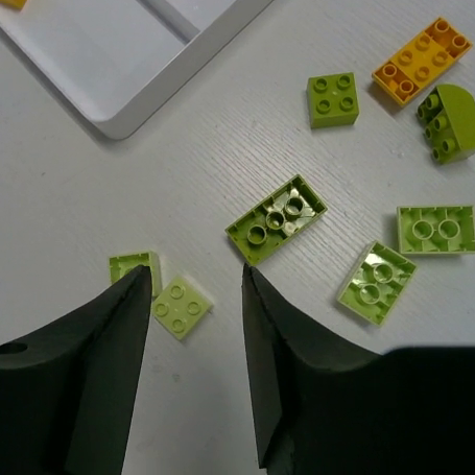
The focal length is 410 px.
### what depth is the white tray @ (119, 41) at
(in millimetres) Roughly is fine.
334 mm

### Need the left-right offset of the white tray wrt the fingertips. (in millimetres) Roughly is fine.
left: 72 mm

